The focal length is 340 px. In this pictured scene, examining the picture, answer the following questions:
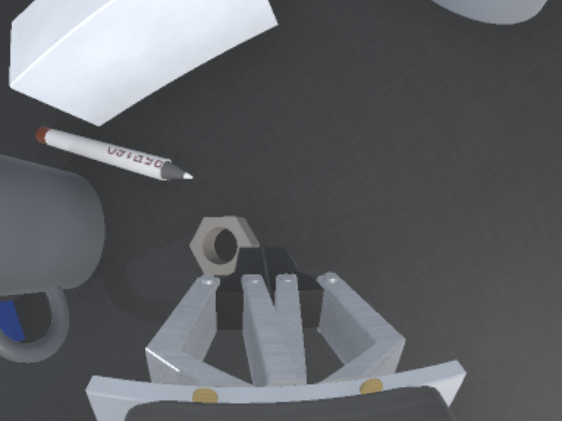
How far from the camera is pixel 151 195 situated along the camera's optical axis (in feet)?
0.56

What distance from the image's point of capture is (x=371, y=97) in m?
0.15

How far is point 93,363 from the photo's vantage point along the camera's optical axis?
0.561 feet

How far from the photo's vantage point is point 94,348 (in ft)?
0.56

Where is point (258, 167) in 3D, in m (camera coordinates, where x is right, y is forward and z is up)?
(-0.010, 0.159, 0.020)

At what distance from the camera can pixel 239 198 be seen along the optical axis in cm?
16.0

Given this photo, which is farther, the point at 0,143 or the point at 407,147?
the point at 0,143

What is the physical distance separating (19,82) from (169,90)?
0.271 feet

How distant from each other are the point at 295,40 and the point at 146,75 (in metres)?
0.08

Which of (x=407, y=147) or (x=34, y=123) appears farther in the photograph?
(x=34, y=123)

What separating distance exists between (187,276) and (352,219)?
0.277ft

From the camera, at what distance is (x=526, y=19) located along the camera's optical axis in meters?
0.13

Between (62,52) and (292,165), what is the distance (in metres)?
0.12

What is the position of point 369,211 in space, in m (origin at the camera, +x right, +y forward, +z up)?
(0.039, 0.148, -0.001)

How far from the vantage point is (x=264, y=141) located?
0.523 feet

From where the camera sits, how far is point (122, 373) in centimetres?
16.6
